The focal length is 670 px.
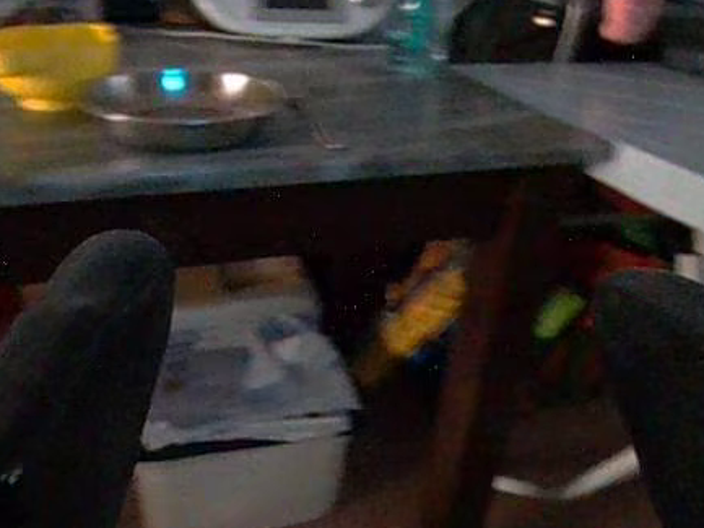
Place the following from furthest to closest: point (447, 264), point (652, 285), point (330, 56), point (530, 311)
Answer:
point (447, 264)
point (330, 56)
point (530, 311)
point (652, 285)

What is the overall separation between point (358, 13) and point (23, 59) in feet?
1.512

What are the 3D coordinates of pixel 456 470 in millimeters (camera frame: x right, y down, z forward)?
(122, 241, 780)

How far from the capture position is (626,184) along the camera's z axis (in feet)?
1.921

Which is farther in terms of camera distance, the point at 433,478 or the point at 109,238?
the point at 433,478

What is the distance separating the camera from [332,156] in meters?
0.490

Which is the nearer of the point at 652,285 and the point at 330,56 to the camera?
the point at 652,285

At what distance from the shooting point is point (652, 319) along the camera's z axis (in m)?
0.087

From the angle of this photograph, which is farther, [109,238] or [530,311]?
[530,311]

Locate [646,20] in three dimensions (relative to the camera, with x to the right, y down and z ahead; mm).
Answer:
(380, -315, 839)

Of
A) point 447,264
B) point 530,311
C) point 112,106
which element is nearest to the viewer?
point 112,106

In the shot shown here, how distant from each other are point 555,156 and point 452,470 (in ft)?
1.348

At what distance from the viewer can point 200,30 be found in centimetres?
83.7

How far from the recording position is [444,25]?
0.733m

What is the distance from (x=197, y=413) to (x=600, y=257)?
2.281ft

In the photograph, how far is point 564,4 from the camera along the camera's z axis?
89.5cm

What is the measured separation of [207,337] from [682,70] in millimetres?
772

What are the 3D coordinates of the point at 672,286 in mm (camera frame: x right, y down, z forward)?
(43, 3, 88)

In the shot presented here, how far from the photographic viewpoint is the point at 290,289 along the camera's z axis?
3.467 feet

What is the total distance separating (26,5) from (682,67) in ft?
2.711

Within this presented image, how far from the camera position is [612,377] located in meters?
0.099

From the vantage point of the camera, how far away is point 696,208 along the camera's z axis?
0.525 m

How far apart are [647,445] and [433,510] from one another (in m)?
0.815
